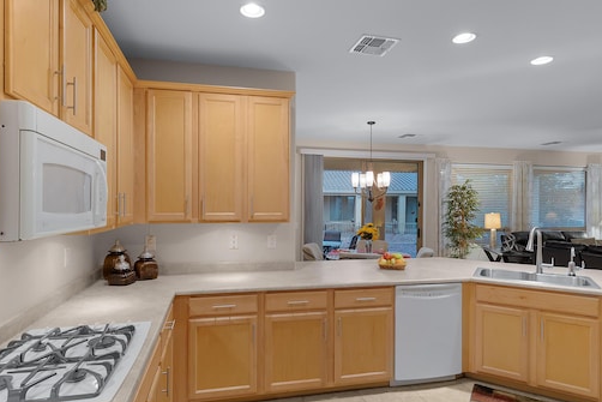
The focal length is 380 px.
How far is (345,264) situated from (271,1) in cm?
240

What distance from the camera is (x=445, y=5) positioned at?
225 cm

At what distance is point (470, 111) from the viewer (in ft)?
15.6

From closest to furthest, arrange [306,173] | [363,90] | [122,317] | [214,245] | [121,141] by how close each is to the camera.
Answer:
[122,317]
[121,141]
[214,245]
[363,90]
[306,173]

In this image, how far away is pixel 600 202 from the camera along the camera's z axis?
8.08m

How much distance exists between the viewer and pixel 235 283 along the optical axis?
8.93ft

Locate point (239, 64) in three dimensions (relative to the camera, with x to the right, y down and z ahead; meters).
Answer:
(-0.51, -1.13, 3.13)

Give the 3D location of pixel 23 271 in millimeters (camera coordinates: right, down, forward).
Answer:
(-1298, 332, 1734)

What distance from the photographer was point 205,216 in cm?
284

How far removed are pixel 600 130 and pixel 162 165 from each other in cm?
633

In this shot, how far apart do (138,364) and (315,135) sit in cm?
543

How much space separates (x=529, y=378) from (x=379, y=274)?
133cm

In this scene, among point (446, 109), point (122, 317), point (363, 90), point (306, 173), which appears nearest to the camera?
point (122, 317)

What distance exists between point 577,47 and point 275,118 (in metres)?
2.32

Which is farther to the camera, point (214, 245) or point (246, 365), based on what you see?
point (214, 245)

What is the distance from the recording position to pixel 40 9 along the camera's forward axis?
1282 mm

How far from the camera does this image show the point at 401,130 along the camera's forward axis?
5979 millimetres

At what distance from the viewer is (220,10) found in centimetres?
229

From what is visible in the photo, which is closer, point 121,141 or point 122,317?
point 122,317

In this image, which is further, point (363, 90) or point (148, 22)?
point (363, 90)

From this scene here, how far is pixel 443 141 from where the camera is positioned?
688cm

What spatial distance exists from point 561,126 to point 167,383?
239 inches

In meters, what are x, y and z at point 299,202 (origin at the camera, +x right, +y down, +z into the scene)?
(-0.04, 0.03, 7.04)
